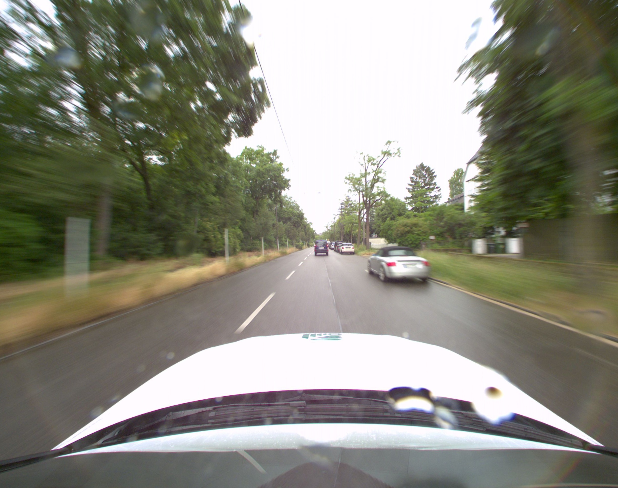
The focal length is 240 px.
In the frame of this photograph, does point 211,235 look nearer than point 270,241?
Yes

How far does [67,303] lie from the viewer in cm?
541

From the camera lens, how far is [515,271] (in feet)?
20.1

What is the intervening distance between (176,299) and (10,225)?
8174 mm

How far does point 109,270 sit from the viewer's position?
13423 millimetres

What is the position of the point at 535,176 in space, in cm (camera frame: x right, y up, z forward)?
(915, 268, 942)

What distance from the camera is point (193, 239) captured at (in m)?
22.2

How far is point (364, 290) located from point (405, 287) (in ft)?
6.55

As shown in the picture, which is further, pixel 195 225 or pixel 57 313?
pixel 195 225

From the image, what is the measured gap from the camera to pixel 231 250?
29.3 meters

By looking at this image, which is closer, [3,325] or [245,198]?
[3,325]

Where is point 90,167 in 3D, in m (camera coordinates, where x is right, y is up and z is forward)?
(-4.80, 1.68, 5.56)

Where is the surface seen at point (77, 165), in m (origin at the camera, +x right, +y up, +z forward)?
(-5.16, 1.72, 5.65)

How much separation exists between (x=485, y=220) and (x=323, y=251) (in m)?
17.0

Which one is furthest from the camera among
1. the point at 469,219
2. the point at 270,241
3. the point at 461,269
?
the point at 270,241

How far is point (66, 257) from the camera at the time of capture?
42.6 ft

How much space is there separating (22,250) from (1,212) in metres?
1.71

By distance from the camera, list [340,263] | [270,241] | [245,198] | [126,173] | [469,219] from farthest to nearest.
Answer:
[270,241] > [245,198] > [469,219] > [340,263] > [126,173]

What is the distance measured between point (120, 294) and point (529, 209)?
16098mm

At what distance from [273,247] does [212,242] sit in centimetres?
3232

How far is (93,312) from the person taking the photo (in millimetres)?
5595

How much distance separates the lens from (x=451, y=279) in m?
8.56

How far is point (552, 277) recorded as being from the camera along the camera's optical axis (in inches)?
226
